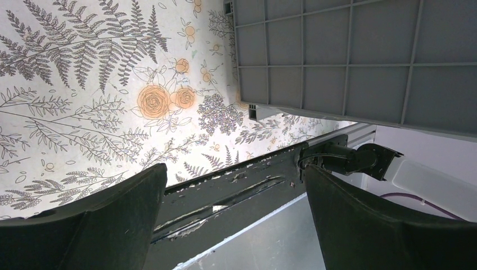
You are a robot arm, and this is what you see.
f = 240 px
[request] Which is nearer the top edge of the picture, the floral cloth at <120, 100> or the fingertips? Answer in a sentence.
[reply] The floral cloth at <120, 100> is nearer the top of the picture than the fingertips.
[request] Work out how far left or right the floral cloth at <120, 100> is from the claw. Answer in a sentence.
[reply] The lateral shift required before the jaws line up with the floral cloth at <120, 100> is 12.8 cm to the left.
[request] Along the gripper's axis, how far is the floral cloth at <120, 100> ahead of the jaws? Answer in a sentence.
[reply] The floral cloth at <120, 100> lies ahead of the gripper tips, along the gripper axis, by 11.7 cm.
